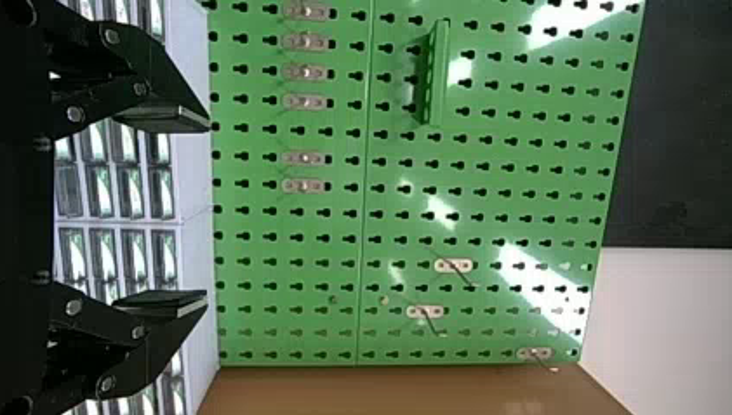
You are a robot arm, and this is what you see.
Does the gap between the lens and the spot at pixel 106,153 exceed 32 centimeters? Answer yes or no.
Yes

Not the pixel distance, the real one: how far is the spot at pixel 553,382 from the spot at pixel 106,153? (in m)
1.00

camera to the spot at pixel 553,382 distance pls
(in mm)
858

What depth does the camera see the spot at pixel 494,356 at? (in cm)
88

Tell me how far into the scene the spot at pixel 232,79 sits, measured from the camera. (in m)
0.72

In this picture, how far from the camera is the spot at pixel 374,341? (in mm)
849

